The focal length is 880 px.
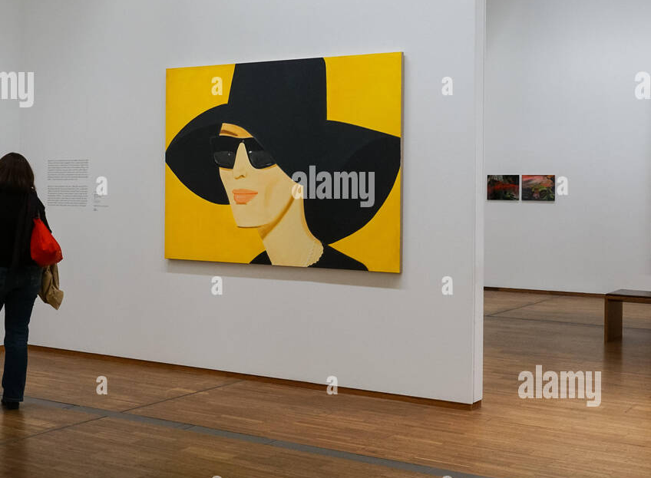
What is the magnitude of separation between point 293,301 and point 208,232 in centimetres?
103

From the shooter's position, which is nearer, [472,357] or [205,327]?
[472,357]

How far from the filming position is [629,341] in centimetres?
960

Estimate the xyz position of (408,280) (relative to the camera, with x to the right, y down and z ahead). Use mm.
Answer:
(647, 321, 6853)

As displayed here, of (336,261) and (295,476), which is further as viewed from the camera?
(336,261)

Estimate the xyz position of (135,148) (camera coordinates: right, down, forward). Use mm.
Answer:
(-1775, -847, 8251)

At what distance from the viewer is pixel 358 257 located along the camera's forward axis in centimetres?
703

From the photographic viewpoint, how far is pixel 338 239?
281 inches

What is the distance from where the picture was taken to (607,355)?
8.76 m

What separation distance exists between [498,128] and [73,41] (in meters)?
7.64

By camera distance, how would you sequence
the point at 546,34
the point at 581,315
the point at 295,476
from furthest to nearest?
1. the point at 546,34
2. the point at 581,315
3. the point at 295,476

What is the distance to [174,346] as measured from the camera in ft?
26.4

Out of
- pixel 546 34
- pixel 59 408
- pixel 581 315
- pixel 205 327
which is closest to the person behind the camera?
pixel 59 408

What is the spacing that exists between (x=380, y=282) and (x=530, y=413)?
1.51 meters

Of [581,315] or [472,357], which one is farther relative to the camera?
[581,315]

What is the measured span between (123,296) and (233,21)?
2.77 metres

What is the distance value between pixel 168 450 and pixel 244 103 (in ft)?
10.7

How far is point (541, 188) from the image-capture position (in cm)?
1373

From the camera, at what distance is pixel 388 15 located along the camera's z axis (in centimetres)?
688

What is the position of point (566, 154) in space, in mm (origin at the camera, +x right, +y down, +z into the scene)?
(3689, -1294, 13478)

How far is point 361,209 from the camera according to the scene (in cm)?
703

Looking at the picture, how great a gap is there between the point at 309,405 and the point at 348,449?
123cm

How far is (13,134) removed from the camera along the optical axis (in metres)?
8.93
